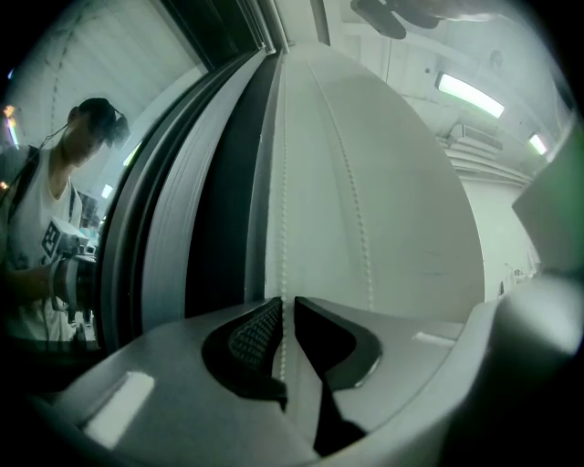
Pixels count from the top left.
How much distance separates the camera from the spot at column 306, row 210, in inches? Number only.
5.3

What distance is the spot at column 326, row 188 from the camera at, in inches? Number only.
5.4

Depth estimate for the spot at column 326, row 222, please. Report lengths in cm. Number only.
13.1

